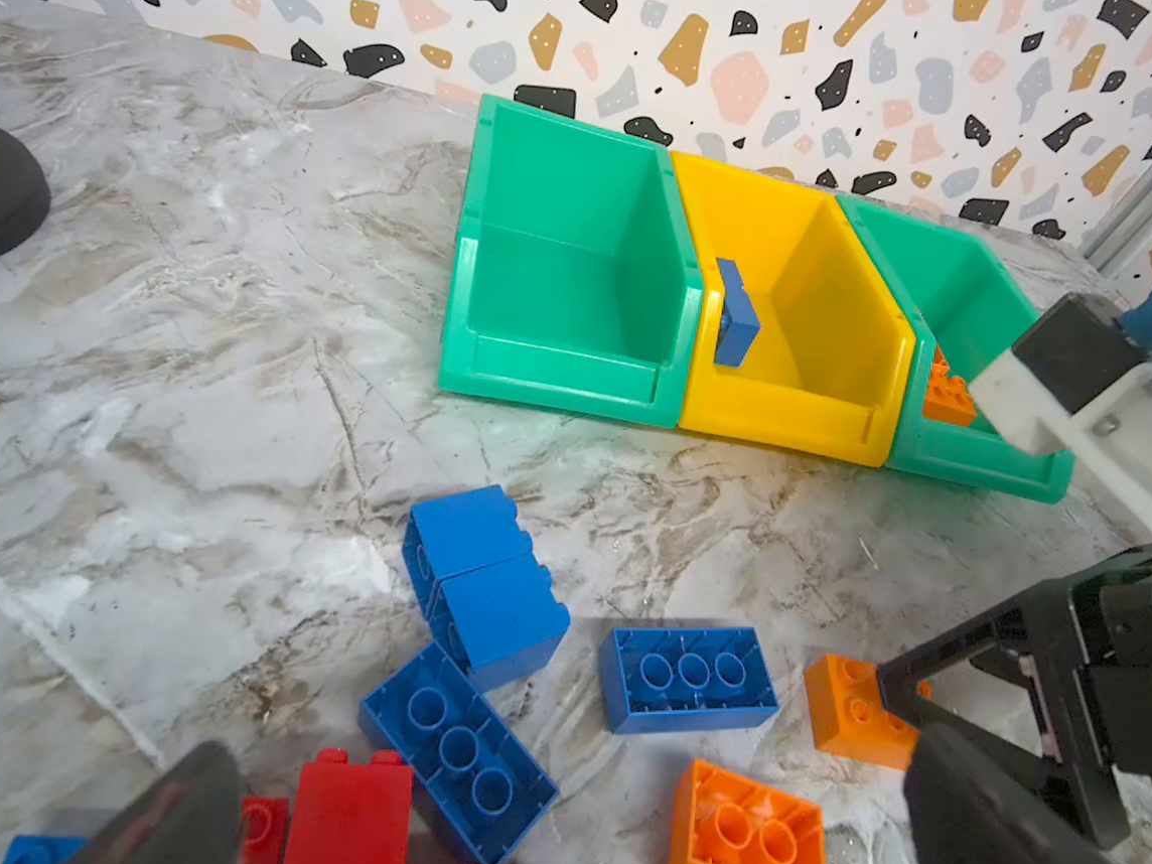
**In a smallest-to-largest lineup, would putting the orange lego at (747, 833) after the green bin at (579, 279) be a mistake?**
Yes

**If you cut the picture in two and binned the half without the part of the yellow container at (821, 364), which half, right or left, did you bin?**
Left

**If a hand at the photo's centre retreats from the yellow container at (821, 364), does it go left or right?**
Left

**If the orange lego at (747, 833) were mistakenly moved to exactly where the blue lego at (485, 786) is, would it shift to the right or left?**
Left

